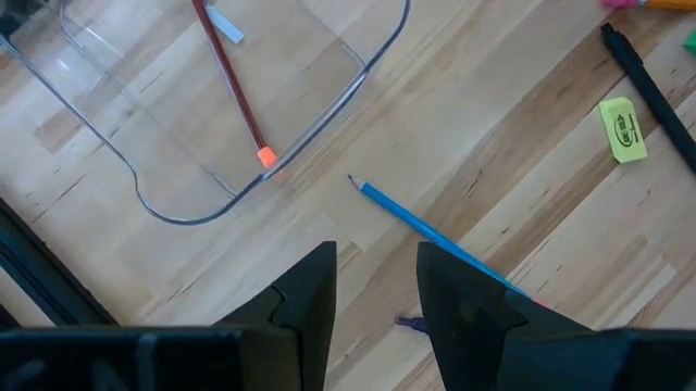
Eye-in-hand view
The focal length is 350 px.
Which half of the picture (right or left) would you mask so that the yellow eraser stays visible?

Left.

Swinging the camera right or left: which one points it more away from the yellow eraser?

Left.

